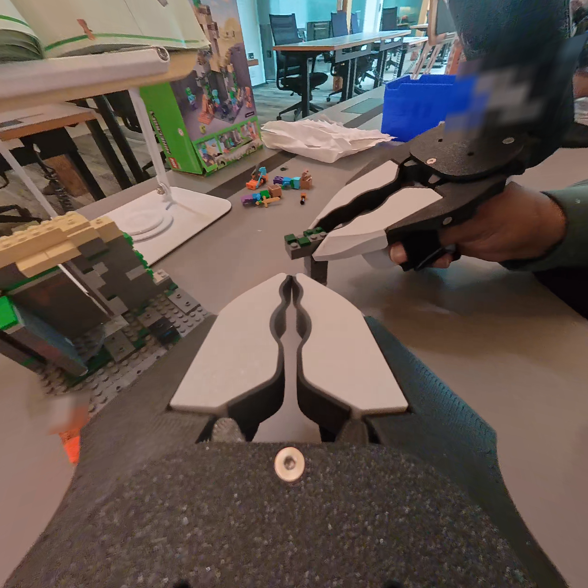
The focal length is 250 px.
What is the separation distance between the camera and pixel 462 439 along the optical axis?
0.189ft

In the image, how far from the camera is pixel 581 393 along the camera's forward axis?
17.2cm

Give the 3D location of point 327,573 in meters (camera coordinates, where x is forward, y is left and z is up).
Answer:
(0.037, -0.005, -0.042)

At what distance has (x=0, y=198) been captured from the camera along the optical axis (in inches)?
81.25

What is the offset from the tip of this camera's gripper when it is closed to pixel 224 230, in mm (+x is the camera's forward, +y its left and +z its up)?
(194, 94, 78)

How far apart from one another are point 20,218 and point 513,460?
96.43 inches

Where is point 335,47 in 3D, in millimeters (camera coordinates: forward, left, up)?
(2362, -394, 2359)

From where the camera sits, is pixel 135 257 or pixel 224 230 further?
pixel 224 230

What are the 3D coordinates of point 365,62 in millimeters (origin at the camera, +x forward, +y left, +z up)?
(3503, -1011, 3290)

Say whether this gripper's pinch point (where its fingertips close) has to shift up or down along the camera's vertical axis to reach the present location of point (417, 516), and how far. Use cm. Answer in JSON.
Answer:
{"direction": "down", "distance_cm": 4.8}

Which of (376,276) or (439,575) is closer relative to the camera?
(439,575)

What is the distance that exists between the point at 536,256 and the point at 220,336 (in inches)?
10.05

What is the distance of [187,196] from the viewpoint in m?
0.41

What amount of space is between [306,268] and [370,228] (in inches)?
2.66

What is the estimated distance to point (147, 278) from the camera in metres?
0.24

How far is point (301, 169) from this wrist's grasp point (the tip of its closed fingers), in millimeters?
397

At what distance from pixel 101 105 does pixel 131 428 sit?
1.53 m

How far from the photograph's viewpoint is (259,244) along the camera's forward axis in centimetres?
31.1

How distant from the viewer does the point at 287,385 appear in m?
0.19

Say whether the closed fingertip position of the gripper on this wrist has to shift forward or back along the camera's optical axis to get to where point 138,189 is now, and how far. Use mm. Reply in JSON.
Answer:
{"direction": "forward", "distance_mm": 302}

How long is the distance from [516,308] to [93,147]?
158.94 inches

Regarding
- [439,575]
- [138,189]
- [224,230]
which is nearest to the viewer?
[439,575]

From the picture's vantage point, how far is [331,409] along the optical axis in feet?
0.22

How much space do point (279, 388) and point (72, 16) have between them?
1.136 ft

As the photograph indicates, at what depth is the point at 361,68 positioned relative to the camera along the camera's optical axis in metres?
3.57

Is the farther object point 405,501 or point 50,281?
point 50,281

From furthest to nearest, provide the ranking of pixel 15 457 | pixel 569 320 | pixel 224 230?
pixel 224 230, pixel 569 320, pixel 15 457
